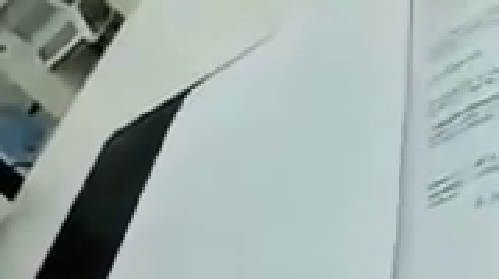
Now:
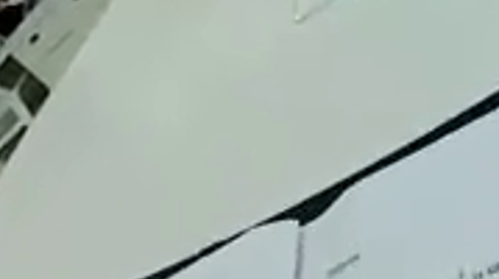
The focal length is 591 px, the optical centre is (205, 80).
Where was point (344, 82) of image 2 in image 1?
out of view
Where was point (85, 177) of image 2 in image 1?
[217, 7]
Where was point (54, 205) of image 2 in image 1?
[189, 30]
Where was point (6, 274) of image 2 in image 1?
[150, 80]
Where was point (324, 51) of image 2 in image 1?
out of view
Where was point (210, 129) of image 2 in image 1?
out of view
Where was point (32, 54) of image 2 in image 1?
out of view
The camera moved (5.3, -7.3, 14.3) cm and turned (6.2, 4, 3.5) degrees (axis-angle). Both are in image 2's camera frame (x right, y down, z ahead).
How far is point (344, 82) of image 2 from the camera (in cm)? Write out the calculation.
Same point in image 1: out of view, so can't triangulate
Estimated depth ≈ 21.9 cm
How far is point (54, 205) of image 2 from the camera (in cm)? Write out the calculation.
Same point in image 1: (189, 30)
Lens distortion: too large to triangulate
Estimated depth ≈ 40.2 cm
